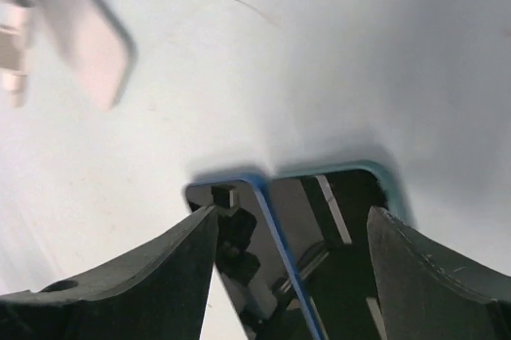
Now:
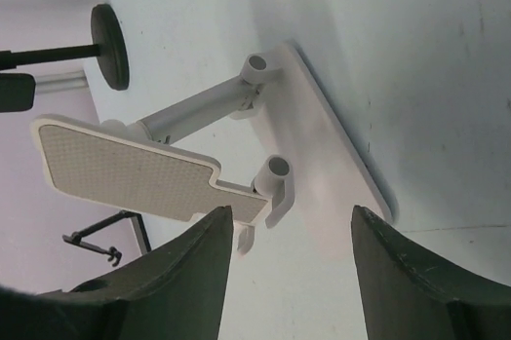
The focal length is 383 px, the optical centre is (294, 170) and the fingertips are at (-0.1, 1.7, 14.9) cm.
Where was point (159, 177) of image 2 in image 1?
out of view
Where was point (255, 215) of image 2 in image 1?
[21, 60]
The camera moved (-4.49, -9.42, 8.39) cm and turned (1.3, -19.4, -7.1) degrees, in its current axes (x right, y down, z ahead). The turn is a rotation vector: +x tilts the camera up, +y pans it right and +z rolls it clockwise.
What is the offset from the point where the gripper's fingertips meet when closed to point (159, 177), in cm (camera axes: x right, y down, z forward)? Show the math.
In image 1: out of view, so can't triangulate
Depth ≈ 15.4 cm
Right of the camera = (x - centre x) * depth / focal length = (159 - 294) * 15.4 / 383 = -5.4 cm
Down from the camera = (y - centre y) * depth / focal length = (177 - 170) * 15.4 / 383 = 0.3 cm
Offset = (right, down, depth) - fingertips = (-5.4, 0.3, 15.4) - (-0.1, 1.7, 14.9) = (-5.3, -1.4, 0.5) cm
Between the fingers? no
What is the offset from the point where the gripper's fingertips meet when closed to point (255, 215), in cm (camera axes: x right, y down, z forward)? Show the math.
In image 1: (21, 60)
Lens distortion: small
Without the rotation = (21, 60) rotated by (-1.3, 19.4, 7.1) degrees = (196, 64)
Parallax in y = 64 - 215 = -151 px
Pixels from centre = 64 - 170 = -106 px
Depth = (focal length * move down - pixels from centre * move ahead) / parallax = (383 * (-9.42) - (-106) * 8.39) / (-151) = (-3607.86 - (-889.34)) / (-151) = -2718.52 / (-151) = 18.0 cm
Right of the camera = (x - centre x) * depth / focal length = (255 - 294) * 18.0 / 383 = -1.8 cm
Down from the camera = (y - centre y) * depth / focal length = (215 - 170) * 18.0 / 383 = 2.1 cm
Offset = (right, down, depth) - fingertips = (-1.8, 2.1, 18.0) - (-0.1, 1.7, 14.9) = (-1.7, 0.4, 3.1) cm
Between the fingers? no
